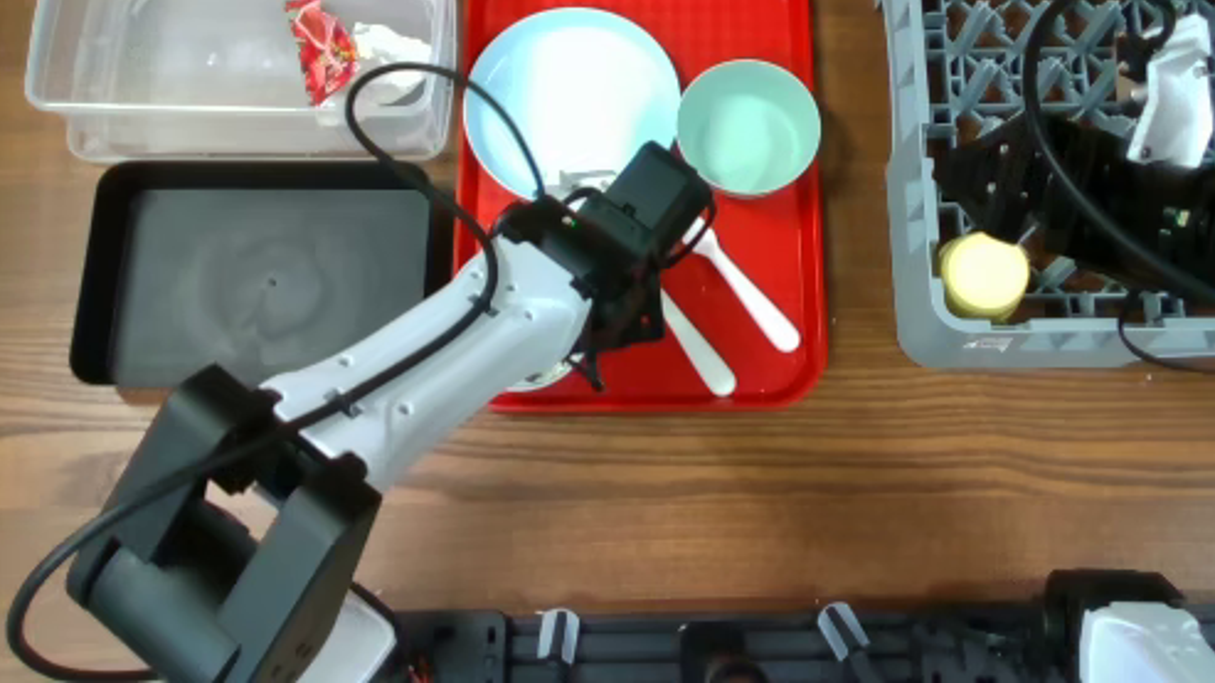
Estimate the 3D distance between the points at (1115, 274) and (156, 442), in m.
0.463
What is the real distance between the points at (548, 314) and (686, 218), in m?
0.161
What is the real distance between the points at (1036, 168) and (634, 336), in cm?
31.6
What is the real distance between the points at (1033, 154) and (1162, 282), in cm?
11.6
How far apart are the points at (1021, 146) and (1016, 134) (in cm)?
0.9
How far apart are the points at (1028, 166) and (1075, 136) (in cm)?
2.8
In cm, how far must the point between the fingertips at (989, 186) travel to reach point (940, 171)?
5.0
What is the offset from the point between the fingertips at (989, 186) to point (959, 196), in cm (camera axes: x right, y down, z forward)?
-3.1, 0.8, -5.4
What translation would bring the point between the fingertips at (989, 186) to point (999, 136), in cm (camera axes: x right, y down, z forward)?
-1.7, -2.2, -7.7
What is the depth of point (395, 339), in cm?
50.2
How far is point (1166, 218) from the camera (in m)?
0.535
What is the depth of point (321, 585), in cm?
42.2
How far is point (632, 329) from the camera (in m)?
0.778
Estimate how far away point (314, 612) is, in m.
0.435
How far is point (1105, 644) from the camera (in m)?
0.652
